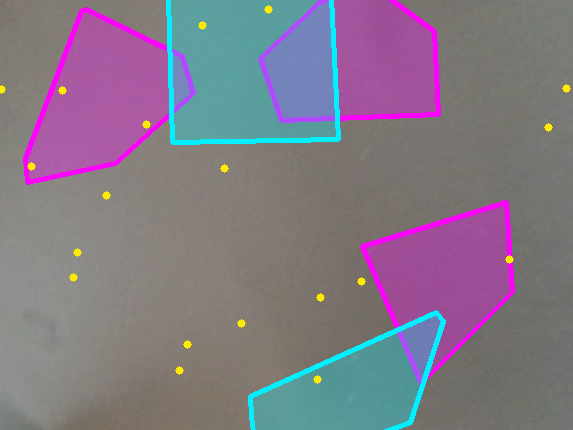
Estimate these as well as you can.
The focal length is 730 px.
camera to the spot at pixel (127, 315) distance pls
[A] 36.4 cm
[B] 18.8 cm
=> A
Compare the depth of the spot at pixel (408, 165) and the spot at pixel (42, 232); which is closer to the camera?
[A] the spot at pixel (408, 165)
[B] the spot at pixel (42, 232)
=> A
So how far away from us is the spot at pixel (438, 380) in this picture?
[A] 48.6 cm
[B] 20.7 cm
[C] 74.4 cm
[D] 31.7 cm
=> D
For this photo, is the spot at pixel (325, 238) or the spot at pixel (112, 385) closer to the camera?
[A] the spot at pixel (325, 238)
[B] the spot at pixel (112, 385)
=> A
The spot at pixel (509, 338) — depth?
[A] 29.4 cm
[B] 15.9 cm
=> A
